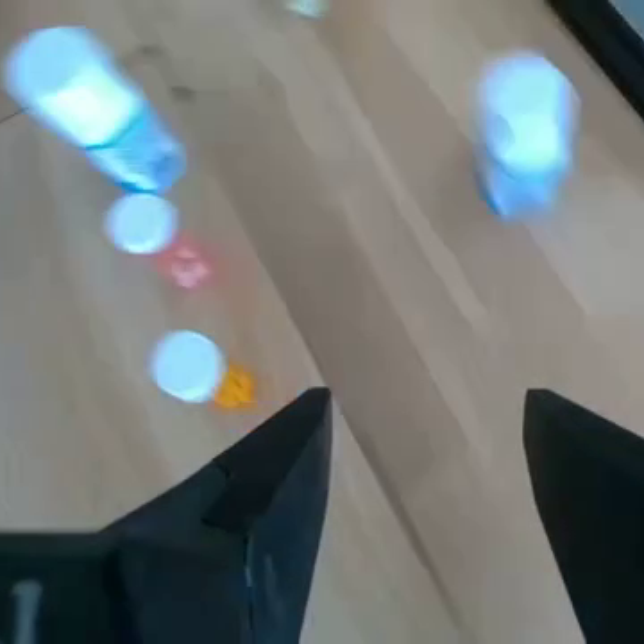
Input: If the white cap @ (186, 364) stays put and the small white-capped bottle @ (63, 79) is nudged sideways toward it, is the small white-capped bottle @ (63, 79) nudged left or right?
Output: right
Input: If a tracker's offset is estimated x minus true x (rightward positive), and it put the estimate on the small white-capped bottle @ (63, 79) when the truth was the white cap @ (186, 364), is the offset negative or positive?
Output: negative
